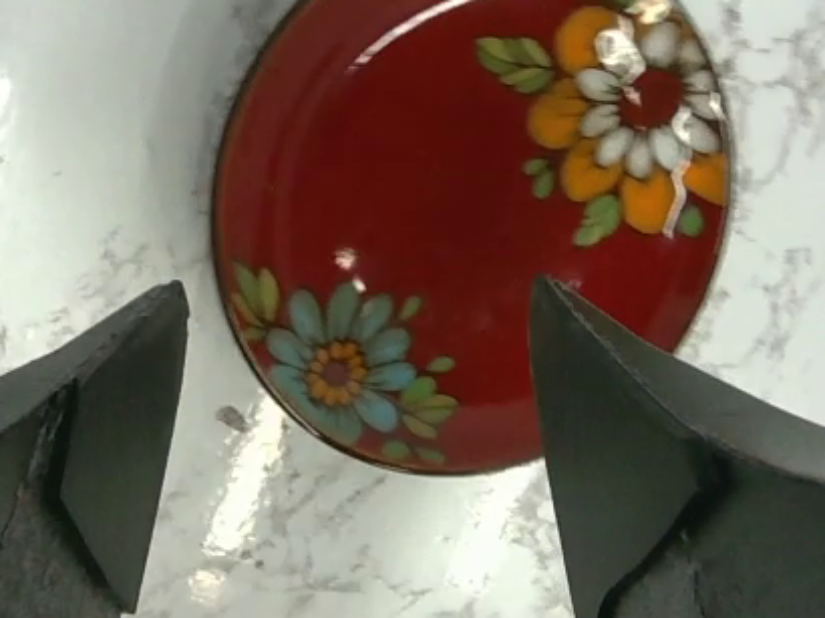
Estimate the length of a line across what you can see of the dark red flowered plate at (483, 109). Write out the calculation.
Actual size ~ 15.6 cm
Edge pixels: (250, 363), (683, 14)
Size in the image = sqrt((683 - 250)**2 + (363 - 14)**2) = 556 px
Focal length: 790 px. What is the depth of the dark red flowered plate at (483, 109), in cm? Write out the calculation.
Depth = focal length * actual size / size in the image = 790 * 15.6 / 556 = 22.2 cm
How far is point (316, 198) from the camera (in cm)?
21.3
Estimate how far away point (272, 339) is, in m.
0.210
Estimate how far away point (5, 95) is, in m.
0.194
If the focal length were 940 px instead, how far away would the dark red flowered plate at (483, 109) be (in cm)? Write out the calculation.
Depth = focal length * actual size / size in the image = 940 * 15.6 / 556 = 26.4 cm
